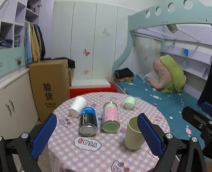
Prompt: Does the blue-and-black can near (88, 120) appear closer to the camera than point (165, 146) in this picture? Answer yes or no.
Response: no

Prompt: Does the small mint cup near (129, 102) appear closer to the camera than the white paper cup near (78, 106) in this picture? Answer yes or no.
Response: no

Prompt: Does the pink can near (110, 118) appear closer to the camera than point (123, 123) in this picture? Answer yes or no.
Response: yes

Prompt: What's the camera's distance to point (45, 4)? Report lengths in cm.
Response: The camera is 112.3 centimetres from point (45, 4).

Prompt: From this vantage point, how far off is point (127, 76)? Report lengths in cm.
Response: Roughly 178.8 centimetres.

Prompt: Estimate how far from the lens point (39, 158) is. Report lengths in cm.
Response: The depth is 71.5 centimetres.

